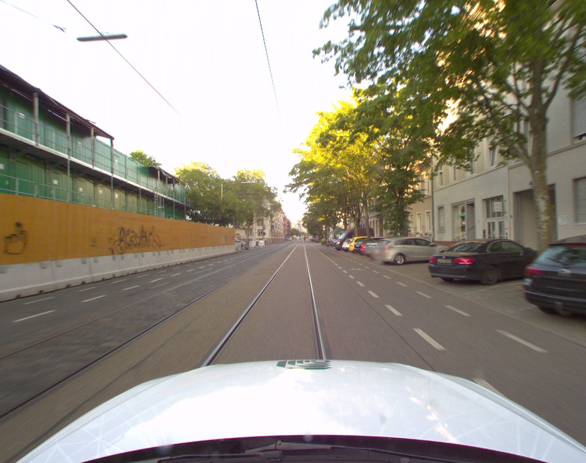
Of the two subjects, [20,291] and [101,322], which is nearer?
[101,322]

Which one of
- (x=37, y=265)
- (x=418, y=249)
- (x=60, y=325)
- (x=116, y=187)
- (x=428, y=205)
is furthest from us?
(x=428, y=205)

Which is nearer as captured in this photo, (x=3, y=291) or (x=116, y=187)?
(x=3, y=291)

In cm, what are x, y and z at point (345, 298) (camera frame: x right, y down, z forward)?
(132, 167, 823)

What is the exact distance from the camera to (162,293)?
9.92m

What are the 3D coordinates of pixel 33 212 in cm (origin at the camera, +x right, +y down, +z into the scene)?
(-807, -57, 1038)

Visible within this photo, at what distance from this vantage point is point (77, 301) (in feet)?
29.3

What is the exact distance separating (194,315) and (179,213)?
129 feet

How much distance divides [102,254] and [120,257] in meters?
1.47

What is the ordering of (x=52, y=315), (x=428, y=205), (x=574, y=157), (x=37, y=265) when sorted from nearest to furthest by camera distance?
(x=52, y=315), (x=37, y=265), (x=574, y=157), (x=428, y=205)

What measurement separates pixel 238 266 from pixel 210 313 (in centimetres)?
1214

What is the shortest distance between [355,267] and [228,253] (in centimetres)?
2247

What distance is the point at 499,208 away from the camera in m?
16.9

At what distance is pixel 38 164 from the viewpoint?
1747 cm

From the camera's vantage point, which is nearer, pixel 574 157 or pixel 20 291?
pixel 20 291

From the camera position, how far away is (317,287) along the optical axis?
989 cm

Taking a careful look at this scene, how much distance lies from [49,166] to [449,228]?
25662mm

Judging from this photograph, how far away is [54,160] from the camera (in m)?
18.1

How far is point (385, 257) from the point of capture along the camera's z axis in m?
17.5

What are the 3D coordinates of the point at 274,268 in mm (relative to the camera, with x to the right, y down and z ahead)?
(-942, 1895, 17081)

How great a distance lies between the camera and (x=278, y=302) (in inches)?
306

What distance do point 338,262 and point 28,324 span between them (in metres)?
15.9

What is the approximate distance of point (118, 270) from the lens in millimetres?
14955
